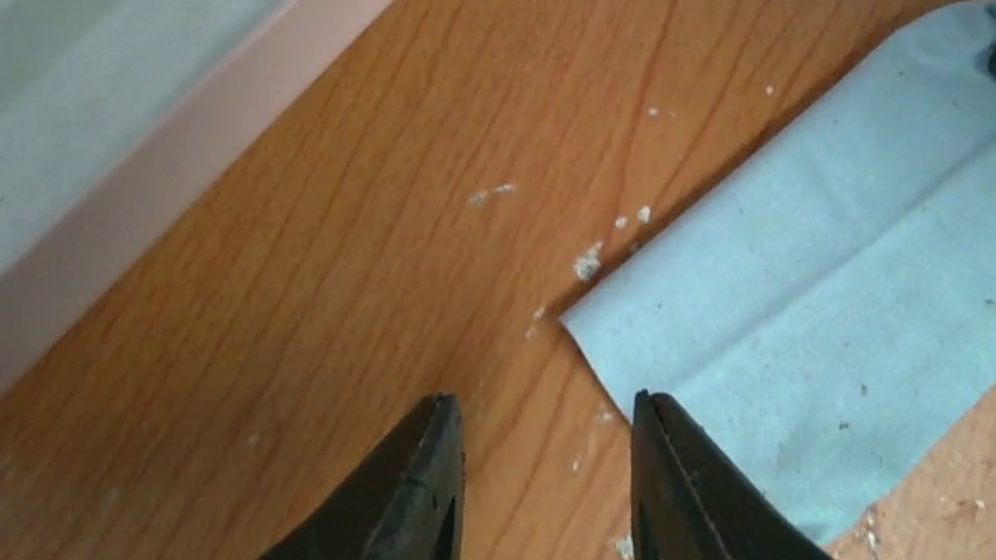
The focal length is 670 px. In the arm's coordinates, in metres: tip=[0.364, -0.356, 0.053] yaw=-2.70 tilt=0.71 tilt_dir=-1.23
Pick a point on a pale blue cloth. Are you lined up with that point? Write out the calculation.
Pale blue cloth: at (827, 311)
Spot straight below the gripper: (529, 420)
Gap right in the picture ~ 0.064 m
Gap up in the picture ~ 0.023 m
Picture right, in the arm's axes = (cos(yaw), sin(yaw)) = (cos(-2.70), sin(-2.70)) = (-0.904, -0.427)
Picture up, in the arm's axes = (-sin(yaw), cos(yaw)) = (0.427, -0.904)
Move = gap right * picture right + gap up * picture up = 0.064 * (-0.904, -0.427) + 0.023 * (0.427, -0.904) = (-0.048, -0.048) m
Goal = tip + move = (0.364, -0.356) + (-0.048, -0.048) = (0.316, -0.404) m
Distance to move = sqrt((-0.048)**2 + (-0.048)**2) = 0.068 m
Lined up (within 0.02 m)? 0.068 >= 0.02, so no
